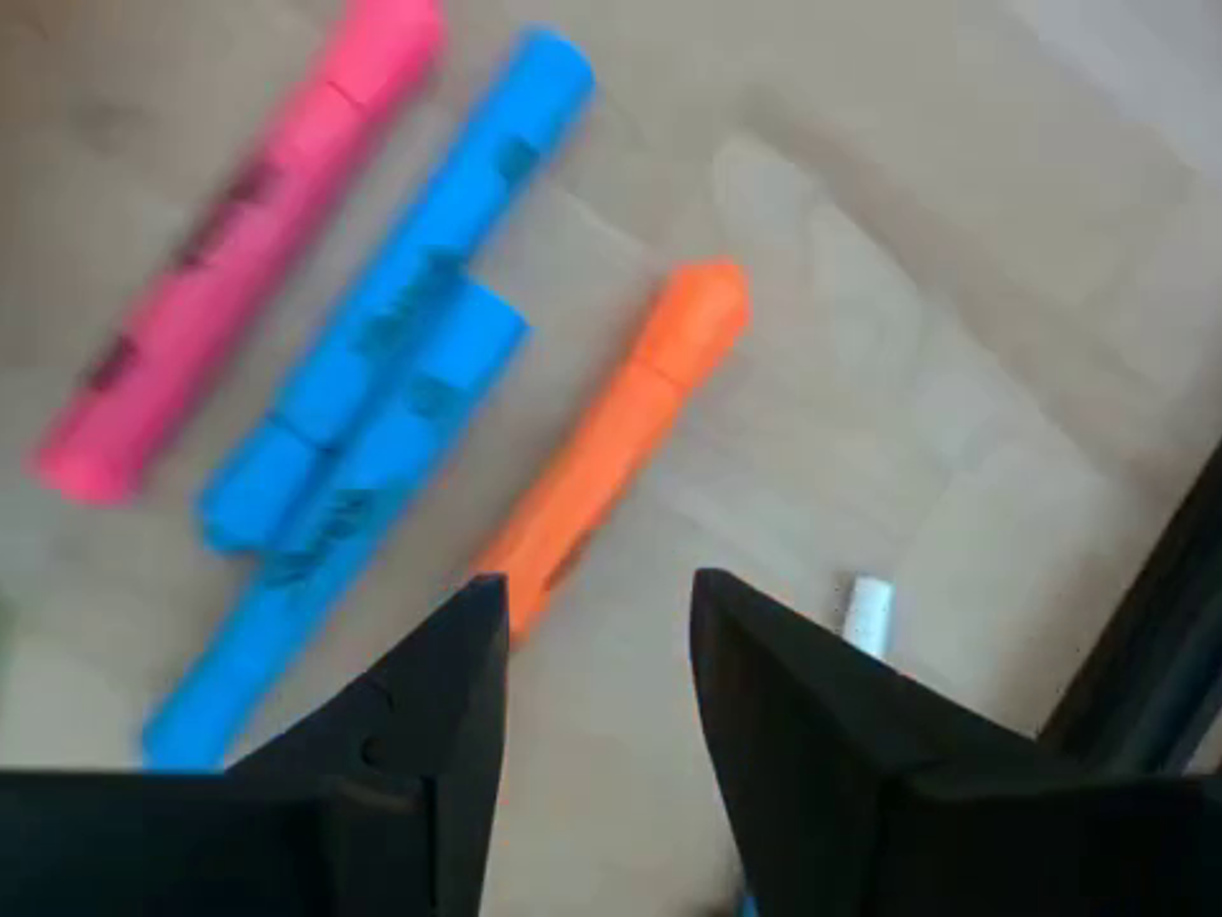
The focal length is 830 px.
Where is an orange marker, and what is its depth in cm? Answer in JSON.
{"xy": [617, 436], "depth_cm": 17.9}
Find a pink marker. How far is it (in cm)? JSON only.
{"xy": [238, 235], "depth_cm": 16.3}
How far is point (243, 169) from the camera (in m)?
0.171
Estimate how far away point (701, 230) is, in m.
0.190
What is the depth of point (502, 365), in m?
0.174
